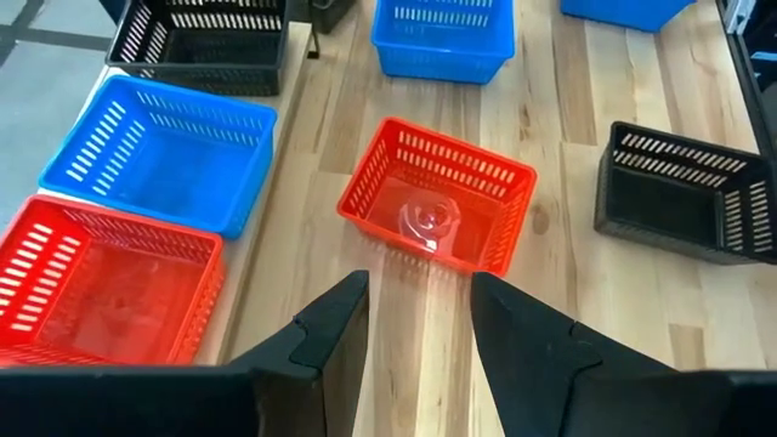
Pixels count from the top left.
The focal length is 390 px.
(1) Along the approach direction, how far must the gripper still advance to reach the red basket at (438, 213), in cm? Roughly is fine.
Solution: 28 centimeters
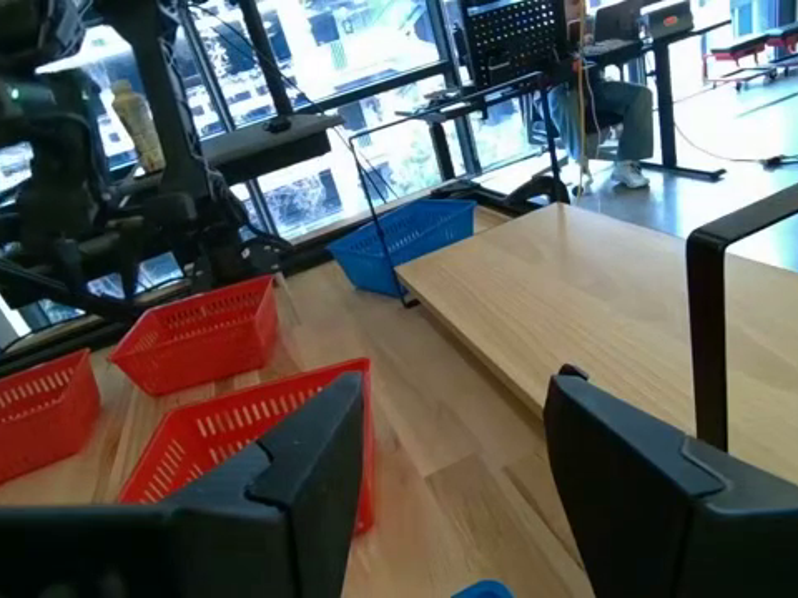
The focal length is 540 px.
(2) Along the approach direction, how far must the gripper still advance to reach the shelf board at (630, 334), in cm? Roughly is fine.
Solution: 21 centimeters
